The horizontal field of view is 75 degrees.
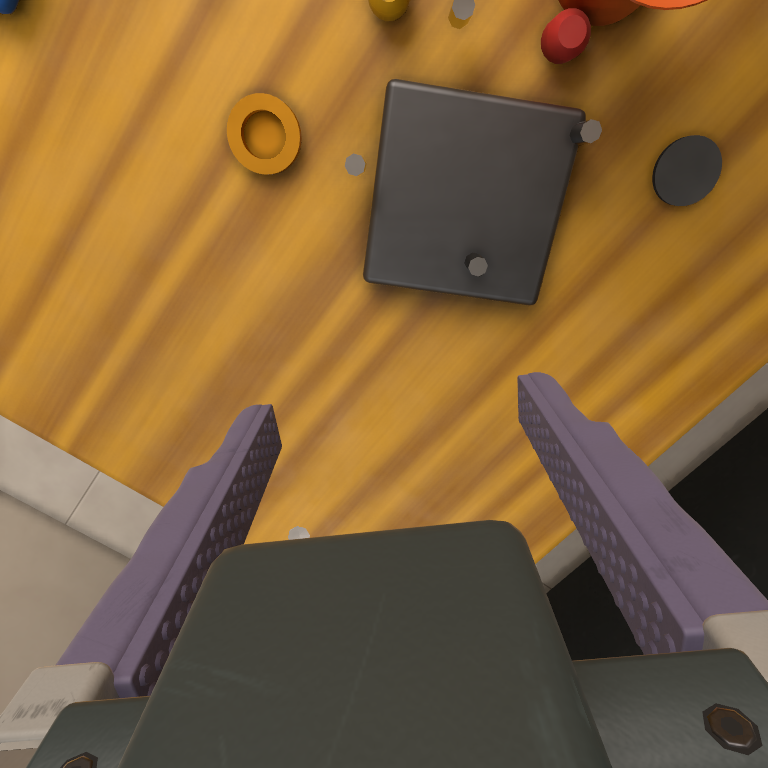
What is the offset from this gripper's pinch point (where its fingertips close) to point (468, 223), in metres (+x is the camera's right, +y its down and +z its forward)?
(0.058, -0.128, 0.201)

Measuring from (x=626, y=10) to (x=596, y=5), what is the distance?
0.075 feet

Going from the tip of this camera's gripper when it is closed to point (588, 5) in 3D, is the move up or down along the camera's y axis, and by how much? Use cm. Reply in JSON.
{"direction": "up", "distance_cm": 25.2}

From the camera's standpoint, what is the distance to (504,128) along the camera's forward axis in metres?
0.344

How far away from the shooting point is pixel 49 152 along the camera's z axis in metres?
0.368

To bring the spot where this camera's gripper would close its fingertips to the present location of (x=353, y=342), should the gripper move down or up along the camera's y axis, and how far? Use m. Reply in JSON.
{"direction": "up", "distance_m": 0.045}

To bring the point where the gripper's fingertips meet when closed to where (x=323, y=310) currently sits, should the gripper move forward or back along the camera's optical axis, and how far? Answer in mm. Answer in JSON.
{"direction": "forward", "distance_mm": 246}

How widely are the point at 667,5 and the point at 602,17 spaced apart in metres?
0.090

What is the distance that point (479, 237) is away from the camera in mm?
373

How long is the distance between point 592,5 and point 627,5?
0.075 ft

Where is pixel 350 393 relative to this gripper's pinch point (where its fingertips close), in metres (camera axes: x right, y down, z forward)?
(-0.034, -0.001, 0.275)

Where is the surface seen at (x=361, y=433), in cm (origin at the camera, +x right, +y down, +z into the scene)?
(-2.1, 4.6, 45.9)

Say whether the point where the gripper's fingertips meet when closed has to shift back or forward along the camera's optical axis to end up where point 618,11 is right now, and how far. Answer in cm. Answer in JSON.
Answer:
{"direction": "forward", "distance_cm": 15.5}

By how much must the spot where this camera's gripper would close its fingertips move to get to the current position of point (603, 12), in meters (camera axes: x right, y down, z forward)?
(0.138, -0.250, 0.155)

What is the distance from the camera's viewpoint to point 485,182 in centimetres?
35.8

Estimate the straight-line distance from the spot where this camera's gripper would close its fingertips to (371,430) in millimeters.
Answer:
292

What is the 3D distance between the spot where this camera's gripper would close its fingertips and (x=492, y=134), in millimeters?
264

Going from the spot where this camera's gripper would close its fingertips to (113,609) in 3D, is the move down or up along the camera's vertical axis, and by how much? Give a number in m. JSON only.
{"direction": "down", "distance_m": 0.030}

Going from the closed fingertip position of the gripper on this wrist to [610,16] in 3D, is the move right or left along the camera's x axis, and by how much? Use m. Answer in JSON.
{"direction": "right", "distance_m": 0.144}

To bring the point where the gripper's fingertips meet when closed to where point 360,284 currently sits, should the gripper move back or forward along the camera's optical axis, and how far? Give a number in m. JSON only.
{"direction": "forward", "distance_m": 0.237}
